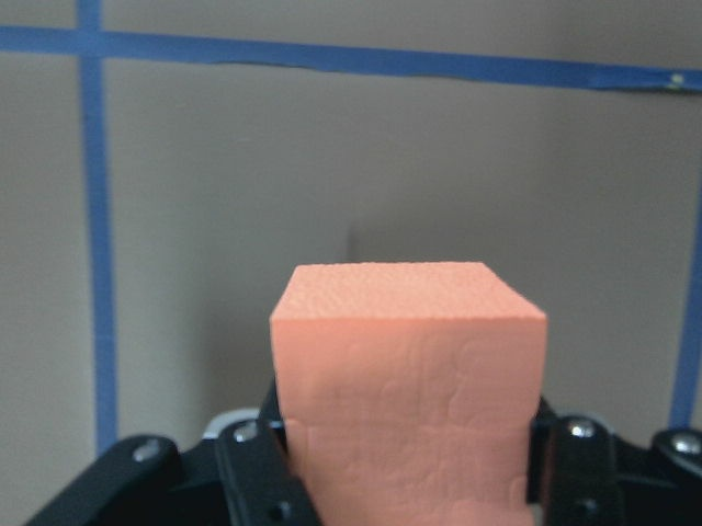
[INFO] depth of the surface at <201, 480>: 103 millimetres.
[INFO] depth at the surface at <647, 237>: 213 millimetres.
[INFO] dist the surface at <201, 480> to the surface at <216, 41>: 172 millimetres.
